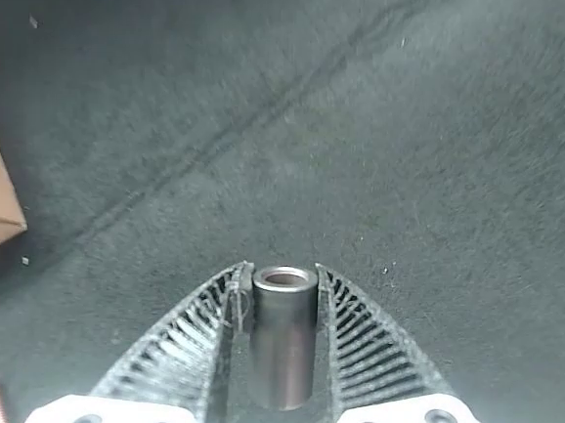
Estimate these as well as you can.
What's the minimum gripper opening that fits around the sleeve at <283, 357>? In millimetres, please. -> about 18 millimetres
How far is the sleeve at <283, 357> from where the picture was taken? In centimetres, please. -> about 12.2 centimetres
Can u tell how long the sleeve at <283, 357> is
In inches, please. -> about 1.6 inches
